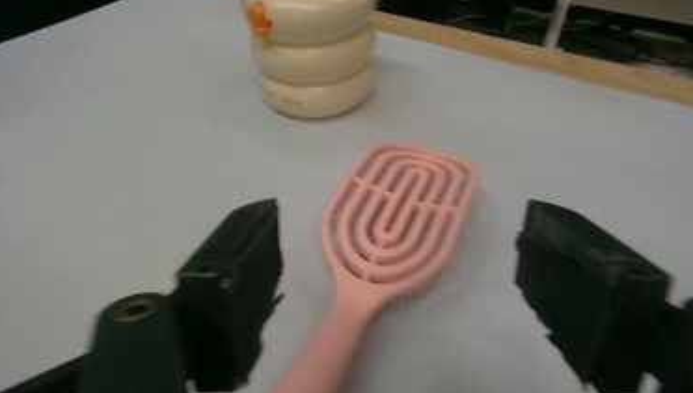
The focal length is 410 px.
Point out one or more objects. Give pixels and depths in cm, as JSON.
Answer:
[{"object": "brush", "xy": [399, 207], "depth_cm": 22.5}]

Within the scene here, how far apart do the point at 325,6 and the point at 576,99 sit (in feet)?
0.760

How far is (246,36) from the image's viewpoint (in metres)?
0.472

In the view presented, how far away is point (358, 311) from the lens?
19.2 cm

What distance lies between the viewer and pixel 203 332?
0.070 meters

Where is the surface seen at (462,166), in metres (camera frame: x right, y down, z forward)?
(0.073, -0.019, 0.251)

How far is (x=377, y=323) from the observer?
0.211 m

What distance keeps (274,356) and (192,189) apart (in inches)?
5.69

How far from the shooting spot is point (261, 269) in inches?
3.22

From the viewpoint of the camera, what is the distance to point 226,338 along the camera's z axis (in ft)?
0.228

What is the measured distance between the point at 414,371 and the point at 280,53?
23.5 centimetres

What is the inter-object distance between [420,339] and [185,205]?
0.588ft

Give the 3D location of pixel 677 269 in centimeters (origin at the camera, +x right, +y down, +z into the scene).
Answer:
(18.9, 4.1, 22.2)

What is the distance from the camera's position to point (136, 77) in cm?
41.4

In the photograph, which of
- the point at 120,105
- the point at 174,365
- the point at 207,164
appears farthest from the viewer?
the point at 120,105

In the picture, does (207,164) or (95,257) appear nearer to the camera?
(95,257)

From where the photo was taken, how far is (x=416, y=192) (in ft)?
0.751

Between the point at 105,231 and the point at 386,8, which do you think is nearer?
the point at 105,231
